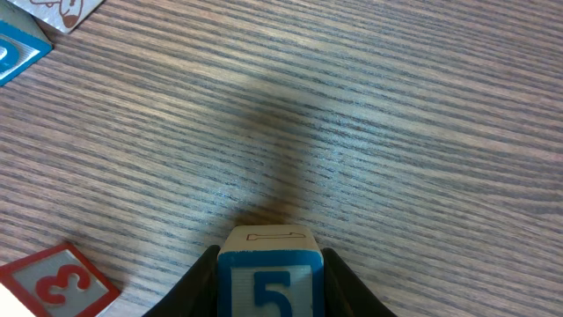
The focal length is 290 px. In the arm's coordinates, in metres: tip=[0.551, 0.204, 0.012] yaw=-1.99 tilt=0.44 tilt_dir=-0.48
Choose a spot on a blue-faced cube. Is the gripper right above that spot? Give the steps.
Blue-faced cube: at (270, 255)
Where the gripper would land: (278, 262)
Offset right in the image ≈ -0.002 m
Offset up in the image ≈ 0.008 m
Image right, in the arm's axes = (cos(yaw), sin(yaw)) = (cos(-1.99), sin(-1.99)) = (-0.407, -0.913)
Image up, in the arm's axes = (-sin(yaw), cos(yaw)) = (0.913, -0.407)
Move = offset right × image right + offset up × image up = -0.002 × (-0.407, -0.913) + 0.008 × (0.913, -0.407) = (0.008, -0.001) m
Goal = tip + move = (0.551, 0.204) + (0.008, -0.001) = (0.559, 0.203) m
Distance to move = √(0.008² + (-0.001)²) = 0.008 m
Lined up (within 0.02 m)? 0.008 < 0.02, so yes
